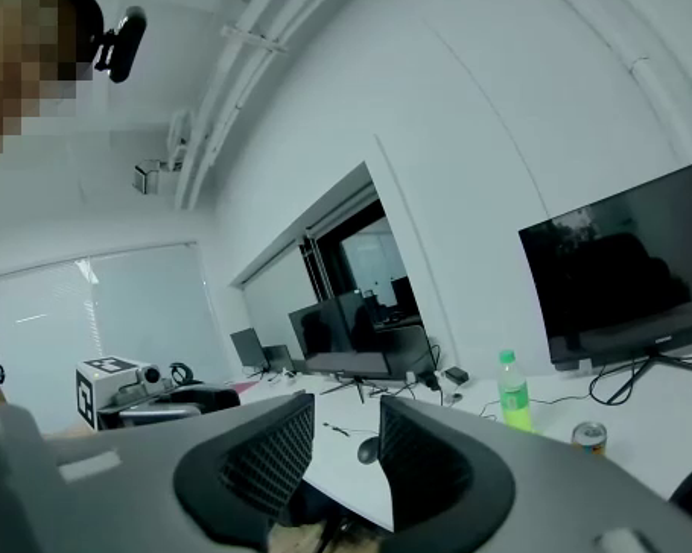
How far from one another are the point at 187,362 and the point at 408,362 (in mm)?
2290

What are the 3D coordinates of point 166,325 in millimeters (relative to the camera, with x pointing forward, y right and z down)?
(2019, -1881, 498)

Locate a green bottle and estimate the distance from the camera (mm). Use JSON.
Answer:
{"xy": [513, 394], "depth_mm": 362}

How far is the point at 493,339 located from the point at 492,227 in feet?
1.328

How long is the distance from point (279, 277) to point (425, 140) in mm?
1575

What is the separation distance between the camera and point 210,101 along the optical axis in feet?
4.193

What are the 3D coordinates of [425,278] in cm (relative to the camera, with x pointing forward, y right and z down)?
(91.0, 32.2, 0.7)

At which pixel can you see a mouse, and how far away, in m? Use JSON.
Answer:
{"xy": [370, 450], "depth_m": 0.536}

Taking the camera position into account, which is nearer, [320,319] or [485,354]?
[485,354]

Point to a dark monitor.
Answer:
(641, 272)

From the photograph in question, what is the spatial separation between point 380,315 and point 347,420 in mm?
727

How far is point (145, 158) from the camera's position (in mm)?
1906

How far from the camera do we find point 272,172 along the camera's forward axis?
62.25 inches

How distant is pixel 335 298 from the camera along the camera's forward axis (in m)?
0.965

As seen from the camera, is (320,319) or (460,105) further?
(320,319)

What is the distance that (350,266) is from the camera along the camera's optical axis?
1551 mm

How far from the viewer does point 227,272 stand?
8.133ft

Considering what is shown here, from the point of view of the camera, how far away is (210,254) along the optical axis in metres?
2.492

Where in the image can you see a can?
(590, 436)

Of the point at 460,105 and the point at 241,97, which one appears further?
the point at 241,97

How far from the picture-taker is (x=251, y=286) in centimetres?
243.3
